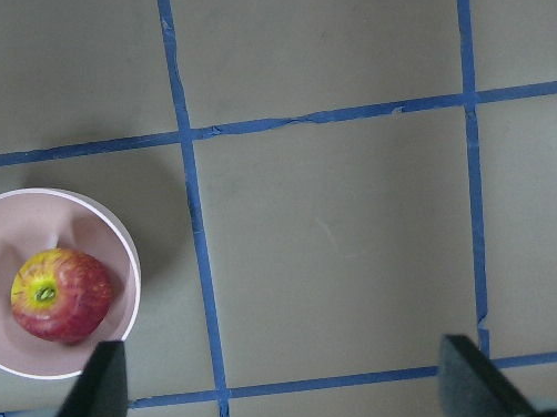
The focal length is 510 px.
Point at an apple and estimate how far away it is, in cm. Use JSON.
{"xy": [62, 291], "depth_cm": 38.9}
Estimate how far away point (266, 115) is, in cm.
42.8
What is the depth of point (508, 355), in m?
0.457
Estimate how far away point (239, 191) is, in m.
0.439
